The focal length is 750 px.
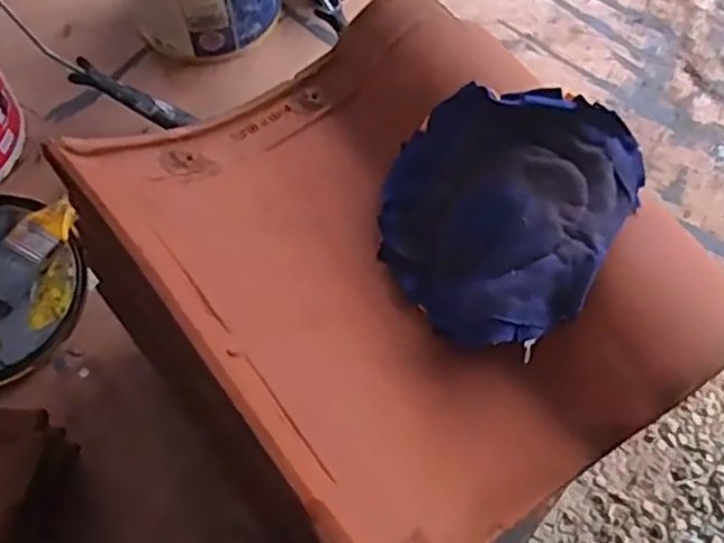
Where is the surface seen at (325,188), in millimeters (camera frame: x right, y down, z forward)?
(-24, -55, 496)

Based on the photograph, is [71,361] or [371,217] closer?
[371,217]

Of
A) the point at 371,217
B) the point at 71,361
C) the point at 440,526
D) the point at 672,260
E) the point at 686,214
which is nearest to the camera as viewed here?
the point at 440,526

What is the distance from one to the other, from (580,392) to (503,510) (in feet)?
0.27

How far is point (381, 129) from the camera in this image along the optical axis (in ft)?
1.66

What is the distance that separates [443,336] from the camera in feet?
1.50

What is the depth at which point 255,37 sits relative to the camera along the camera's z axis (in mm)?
810

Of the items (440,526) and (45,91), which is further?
(45,91)

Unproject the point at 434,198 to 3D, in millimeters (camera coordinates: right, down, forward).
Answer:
(46, -46, 474)

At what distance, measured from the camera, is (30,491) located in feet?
1.60

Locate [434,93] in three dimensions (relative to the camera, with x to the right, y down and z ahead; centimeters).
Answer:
(4.7, -11.5, 48.8)

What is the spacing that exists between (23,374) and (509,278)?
45.8cm

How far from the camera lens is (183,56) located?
2.616 feet

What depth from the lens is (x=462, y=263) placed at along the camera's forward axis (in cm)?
45.5

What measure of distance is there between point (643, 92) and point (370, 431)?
1.834 feet

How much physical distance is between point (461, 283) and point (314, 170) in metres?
0.13

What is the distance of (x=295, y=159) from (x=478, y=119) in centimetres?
12.6

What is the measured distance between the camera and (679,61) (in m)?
0.82

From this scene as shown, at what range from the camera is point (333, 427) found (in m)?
0.41

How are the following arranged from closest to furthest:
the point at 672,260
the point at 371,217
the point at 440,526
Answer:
the point at 440,526 < the point at 672,260 < the point at 371,217

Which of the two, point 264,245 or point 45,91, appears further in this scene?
point 45,91

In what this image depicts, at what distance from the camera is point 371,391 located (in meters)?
0.43
